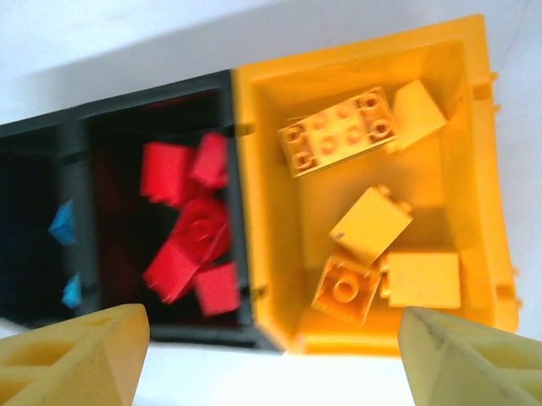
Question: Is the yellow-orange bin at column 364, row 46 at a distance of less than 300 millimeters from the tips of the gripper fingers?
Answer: yes

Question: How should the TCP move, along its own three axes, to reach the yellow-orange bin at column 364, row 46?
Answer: right: 44 millimeters, up: 68 millimeters, forward: 110 millimeters

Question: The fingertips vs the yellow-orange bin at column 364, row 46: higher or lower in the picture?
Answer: lower

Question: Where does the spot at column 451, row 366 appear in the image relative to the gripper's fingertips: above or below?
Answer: below

